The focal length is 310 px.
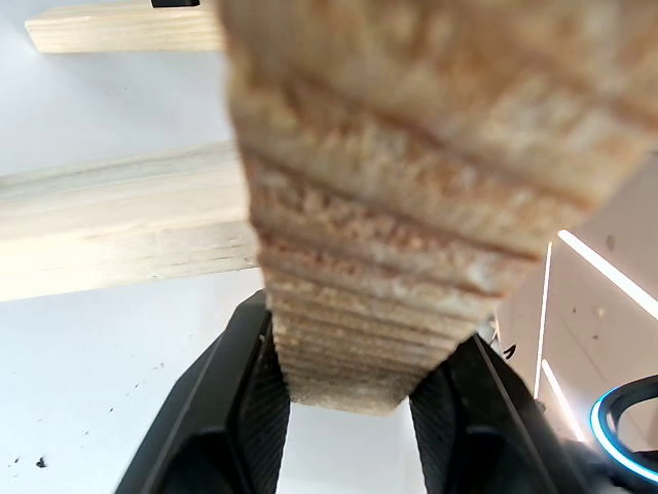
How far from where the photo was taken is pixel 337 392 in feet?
0.24

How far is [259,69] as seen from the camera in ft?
0.11

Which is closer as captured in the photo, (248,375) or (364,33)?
(364,33)

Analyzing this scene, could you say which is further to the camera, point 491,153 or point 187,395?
point 187,395

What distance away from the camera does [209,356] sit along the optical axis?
0.199 feet

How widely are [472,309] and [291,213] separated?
35 mm

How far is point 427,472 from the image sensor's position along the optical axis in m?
0.06

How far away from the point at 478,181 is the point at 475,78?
0.038 feet

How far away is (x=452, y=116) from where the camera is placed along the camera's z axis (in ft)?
0.11

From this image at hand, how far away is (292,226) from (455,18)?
30 millimetres

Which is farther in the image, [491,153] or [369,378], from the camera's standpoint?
[369,378]

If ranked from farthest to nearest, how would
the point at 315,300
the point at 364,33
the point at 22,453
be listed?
the point at 22,453 → the point at 315,300 → the point at 364,33

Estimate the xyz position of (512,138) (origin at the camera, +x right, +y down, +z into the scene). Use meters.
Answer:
(0.020, -0.014, 0.035)

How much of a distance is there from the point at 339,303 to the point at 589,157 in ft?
0.13

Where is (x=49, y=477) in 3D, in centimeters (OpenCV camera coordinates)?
(-18.7, 13.6, 19.7)

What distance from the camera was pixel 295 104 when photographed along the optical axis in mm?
35

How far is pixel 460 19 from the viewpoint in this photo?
0.095ft

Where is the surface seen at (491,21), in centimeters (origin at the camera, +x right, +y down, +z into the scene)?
(1.4, -2.3, 2.9)

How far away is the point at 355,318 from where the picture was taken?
0.182ft

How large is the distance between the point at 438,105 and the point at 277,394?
0.06 metres

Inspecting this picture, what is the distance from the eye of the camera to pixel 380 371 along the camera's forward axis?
0.06 meters

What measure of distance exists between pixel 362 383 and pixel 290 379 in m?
0.02

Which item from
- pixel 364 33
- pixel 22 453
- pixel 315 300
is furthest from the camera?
pixel 22 453
